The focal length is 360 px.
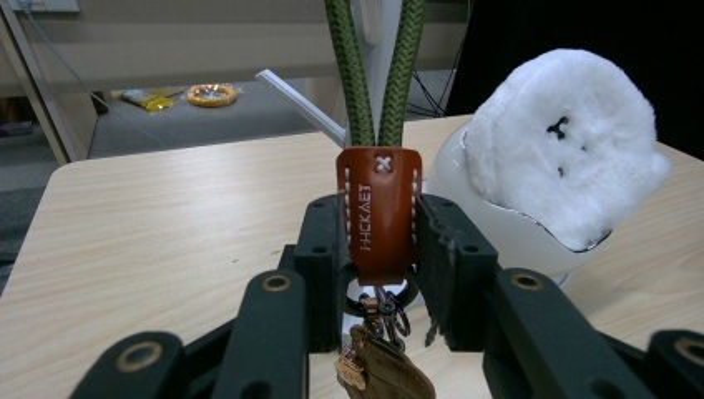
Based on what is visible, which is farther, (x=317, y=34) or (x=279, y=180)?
(x=317, y=34)

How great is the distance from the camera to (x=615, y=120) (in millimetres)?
250

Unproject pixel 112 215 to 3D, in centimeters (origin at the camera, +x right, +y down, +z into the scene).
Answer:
(-21.4, 1.4, 31.9)

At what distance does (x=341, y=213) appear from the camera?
8.9 cm

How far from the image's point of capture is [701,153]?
3.159 feet

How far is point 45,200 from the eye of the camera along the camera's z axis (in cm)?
32.8

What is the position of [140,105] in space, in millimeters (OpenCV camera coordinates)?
(-1177, -523, 1989)

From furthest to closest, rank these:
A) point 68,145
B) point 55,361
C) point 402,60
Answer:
point 68,145 > point 55,361 > point 402,60

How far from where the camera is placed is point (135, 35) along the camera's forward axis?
1250mm

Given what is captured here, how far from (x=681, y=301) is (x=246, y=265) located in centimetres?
35.9

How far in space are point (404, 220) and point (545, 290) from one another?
35 millimetres

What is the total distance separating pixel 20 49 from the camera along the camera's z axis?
1.13m

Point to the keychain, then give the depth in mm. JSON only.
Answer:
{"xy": [379, 213], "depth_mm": 87}

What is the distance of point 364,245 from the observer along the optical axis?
8.8cm

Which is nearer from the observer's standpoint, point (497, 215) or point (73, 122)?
point (497, 215)

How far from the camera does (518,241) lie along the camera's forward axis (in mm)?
227

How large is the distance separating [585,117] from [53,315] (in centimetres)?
38.1

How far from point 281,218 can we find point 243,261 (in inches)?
2.43
